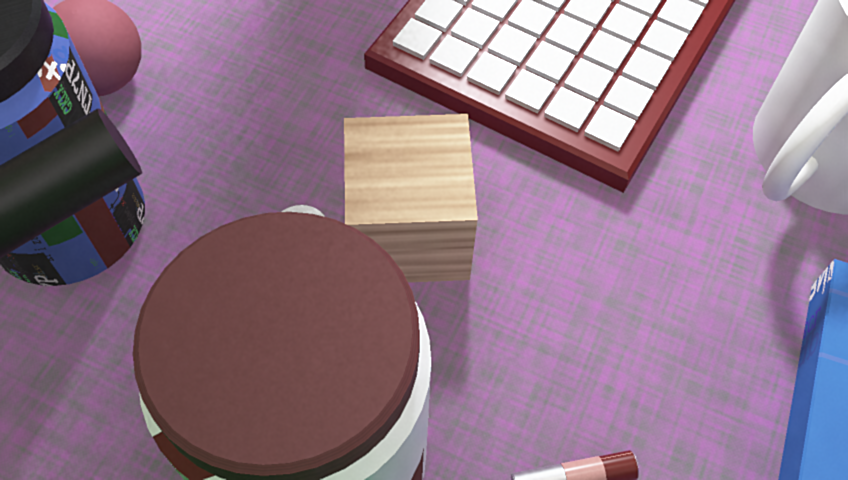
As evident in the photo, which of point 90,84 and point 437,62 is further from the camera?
point 437,62

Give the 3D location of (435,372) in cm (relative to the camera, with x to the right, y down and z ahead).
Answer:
(0.4, 5.0, 34.7)

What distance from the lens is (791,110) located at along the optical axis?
364mm

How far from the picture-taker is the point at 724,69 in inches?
16.63

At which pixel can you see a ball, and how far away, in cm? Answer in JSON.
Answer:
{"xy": [103, 41], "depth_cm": 37.8}

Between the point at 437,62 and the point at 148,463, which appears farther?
the point at 437,62

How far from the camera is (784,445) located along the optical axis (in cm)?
33.3

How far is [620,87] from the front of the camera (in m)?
0.395

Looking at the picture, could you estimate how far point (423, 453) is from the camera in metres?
0.290

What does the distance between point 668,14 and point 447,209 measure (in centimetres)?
16.4

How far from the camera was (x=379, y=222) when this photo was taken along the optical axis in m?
0.324

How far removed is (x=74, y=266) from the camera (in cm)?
34.7

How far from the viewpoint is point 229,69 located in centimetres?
41.8

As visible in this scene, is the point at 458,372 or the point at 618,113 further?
the point at 618,113

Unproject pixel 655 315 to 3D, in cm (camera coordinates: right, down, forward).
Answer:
(9.1, 3.0, 36.0)

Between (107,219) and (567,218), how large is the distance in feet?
0.601

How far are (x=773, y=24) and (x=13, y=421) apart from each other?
37.5cm

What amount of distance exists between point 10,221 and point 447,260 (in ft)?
0.527
